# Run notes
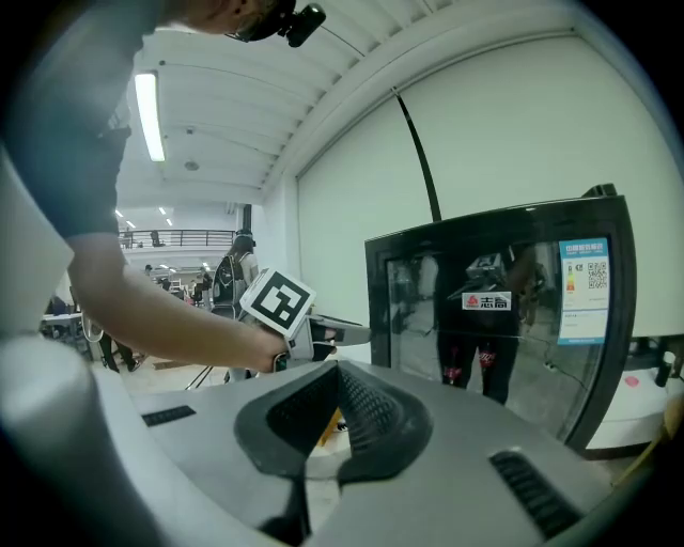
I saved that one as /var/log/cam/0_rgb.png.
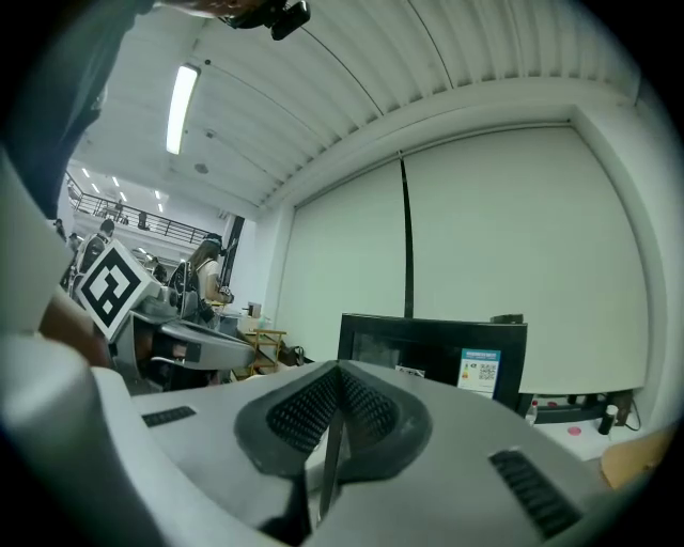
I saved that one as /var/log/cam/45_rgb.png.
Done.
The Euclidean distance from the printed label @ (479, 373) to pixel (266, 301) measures 2.19 m.
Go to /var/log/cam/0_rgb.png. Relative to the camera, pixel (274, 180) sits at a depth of 2.21 m.
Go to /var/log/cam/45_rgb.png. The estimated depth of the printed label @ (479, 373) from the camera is 0.19 m.
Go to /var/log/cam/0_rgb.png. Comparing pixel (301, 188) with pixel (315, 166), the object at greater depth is pixel (301, 188).
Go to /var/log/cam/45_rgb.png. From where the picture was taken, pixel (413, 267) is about 1.11 m away.
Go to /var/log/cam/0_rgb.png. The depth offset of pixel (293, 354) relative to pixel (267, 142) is -1.47 m.
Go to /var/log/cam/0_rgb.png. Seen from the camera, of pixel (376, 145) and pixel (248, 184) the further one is pixel (248, 184).
